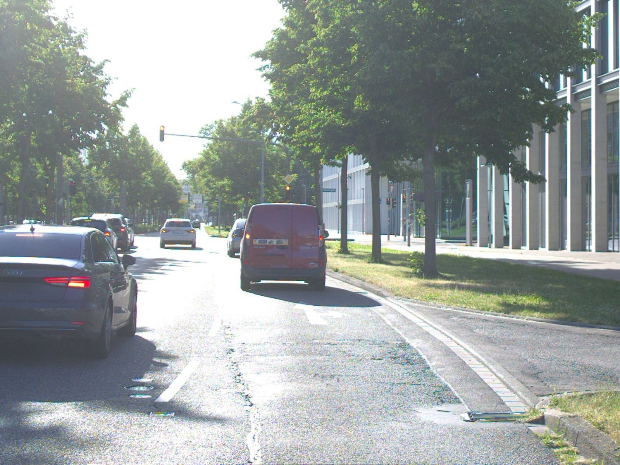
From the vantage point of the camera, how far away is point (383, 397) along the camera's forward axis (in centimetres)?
1163

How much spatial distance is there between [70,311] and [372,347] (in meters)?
4.38

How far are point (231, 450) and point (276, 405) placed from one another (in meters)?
2.24

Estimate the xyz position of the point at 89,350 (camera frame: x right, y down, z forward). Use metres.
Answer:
(-2.20, 1.17, 13.30)

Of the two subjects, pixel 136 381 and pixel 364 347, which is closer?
pixel 136 381

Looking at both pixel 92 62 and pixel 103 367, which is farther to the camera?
pixel 92 62

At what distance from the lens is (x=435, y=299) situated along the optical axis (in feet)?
76.8

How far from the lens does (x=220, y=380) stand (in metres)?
12.6

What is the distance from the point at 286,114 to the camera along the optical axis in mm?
53827

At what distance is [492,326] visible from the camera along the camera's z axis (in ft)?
62.3

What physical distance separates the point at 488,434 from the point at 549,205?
57276mm

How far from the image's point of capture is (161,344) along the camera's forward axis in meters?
15.7

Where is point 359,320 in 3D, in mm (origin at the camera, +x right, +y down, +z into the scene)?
(735, 1305, 19762)

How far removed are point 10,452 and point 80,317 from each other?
14.2 feet

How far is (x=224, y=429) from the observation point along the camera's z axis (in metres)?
9.78

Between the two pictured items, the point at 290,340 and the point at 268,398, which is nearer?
the point at 268,398

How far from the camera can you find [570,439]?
944 centimetres

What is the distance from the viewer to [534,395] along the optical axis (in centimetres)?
1179

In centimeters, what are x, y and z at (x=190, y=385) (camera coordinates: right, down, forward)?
(-111, 141, 1233)

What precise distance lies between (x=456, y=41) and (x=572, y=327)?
43.2 feet

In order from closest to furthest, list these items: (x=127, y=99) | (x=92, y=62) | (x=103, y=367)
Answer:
(x=103, y=367) < (x=92, y=62) < (x=127, y=99)

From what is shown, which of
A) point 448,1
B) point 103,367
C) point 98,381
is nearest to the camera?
point 98,381

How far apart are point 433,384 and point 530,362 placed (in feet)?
6.87
